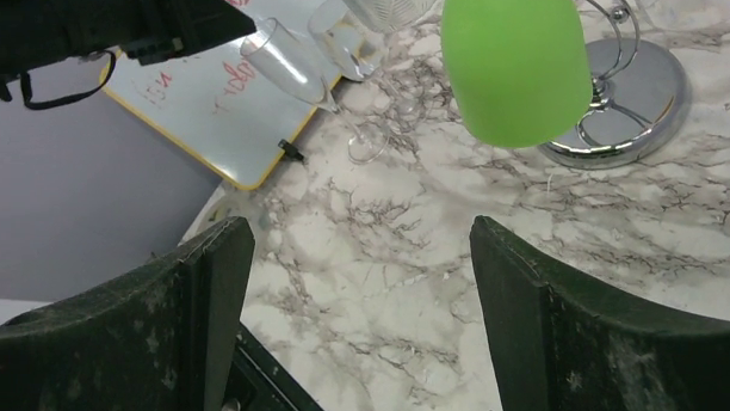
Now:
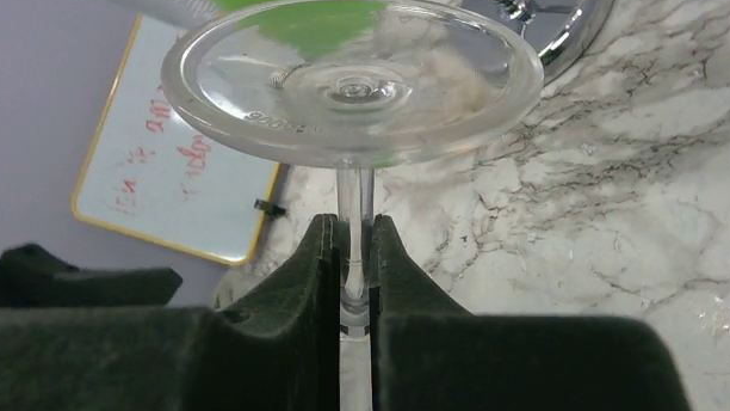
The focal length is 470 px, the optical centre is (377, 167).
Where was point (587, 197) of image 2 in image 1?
[604, 269]
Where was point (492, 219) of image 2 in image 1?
hidden
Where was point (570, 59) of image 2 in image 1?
[626, 159]
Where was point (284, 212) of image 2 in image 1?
[302, 159]
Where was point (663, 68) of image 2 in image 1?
[695, 203]
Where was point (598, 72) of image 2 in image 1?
[644, 180]
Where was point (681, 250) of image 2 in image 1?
hidden
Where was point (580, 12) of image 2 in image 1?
[650, 131]
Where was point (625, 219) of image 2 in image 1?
hidden
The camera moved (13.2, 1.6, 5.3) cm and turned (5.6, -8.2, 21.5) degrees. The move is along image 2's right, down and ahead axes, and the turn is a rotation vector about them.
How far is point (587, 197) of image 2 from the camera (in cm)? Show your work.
Same point in image 1: (604, 269)
Lens distortion: small
Corrected for the turn = (604, 269) rotated by (-5.6, 8.2, -21.5) degrees = (732, 214)
Shift in x = 732 - 587 = 145 px
Pixels from centre = 732 - 377 = 355 px
Depth = (focal length * move right - pixels from centre * move ahead) / shift = (470 * 13.2 - 355 * 5.3) / 145 = (6204 - 1881.5) / 145 = 4322.5 / 145 = 29.8 cm
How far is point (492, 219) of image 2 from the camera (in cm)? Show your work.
Same point in image 1: hidden, so can't triangulate
Depth by eye ≈ 34.9 cm
